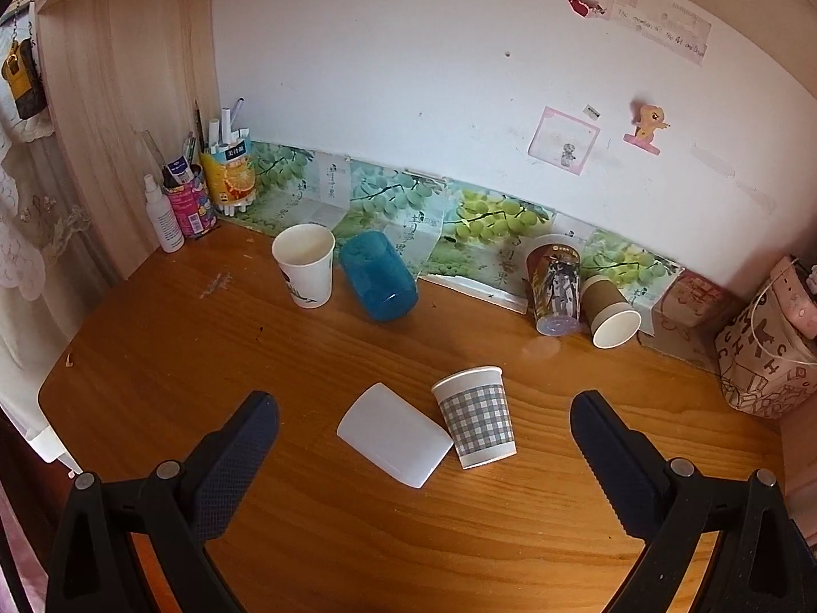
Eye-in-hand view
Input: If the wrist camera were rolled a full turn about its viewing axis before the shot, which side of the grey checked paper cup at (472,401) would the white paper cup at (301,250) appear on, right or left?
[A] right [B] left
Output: B
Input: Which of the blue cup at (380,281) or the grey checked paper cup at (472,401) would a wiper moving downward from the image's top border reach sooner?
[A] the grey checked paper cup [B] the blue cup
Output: B
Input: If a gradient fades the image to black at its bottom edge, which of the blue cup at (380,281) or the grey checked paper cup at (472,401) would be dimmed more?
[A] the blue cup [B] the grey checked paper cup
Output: B
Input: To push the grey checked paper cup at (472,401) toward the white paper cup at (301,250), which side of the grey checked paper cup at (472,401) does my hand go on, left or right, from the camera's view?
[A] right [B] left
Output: A
